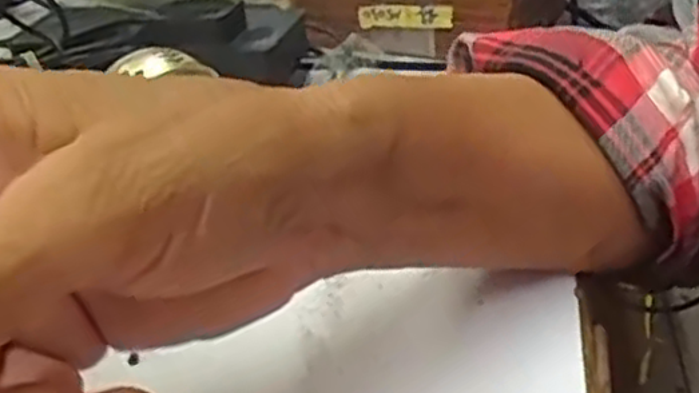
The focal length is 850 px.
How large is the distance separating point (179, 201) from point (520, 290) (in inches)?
6.07

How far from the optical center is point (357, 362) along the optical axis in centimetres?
26.4

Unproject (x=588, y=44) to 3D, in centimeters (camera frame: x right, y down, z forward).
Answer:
(8.2, -5.2, 29.1)

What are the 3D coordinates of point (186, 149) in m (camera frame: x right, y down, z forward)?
(-0.034, -0.010, 0.180)

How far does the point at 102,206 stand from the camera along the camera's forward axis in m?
0.17

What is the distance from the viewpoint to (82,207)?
0.536ft

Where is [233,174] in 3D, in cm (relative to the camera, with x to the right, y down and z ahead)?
(-2.5, -0.4, 18.3)

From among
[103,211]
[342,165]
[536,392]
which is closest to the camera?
[103,211]

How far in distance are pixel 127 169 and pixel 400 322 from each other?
134 millimetres

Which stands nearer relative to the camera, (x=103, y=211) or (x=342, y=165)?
(x=103, y=211)

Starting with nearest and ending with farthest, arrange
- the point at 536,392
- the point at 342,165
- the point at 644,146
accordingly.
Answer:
the point at 342,165, the point at 536,392, the point at 644,146

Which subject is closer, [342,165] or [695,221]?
[342,165]

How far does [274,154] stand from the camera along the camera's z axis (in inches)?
7.57

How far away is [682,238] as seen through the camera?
279mm

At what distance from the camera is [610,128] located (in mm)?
272

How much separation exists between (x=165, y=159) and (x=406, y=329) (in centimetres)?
12.7

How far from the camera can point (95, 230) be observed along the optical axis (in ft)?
0.54

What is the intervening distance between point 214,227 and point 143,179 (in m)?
0.02

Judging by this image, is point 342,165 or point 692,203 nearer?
point 342,165

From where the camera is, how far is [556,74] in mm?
283

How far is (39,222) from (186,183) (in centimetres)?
2.9

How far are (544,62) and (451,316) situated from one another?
0.301 ft

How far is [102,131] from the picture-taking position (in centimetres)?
17.6
